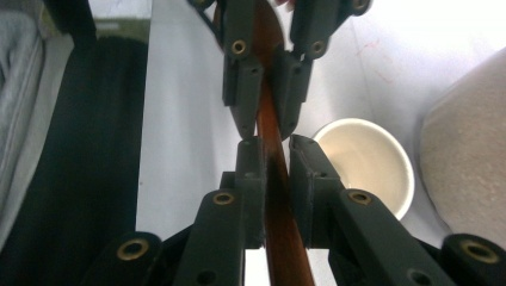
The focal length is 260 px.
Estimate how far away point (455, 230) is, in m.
0.19
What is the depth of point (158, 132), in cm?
20.5
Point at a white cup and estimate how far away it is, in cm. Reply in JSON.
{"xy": [364, 151], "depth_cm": 17.0}
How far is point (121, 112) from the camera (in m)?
0.27
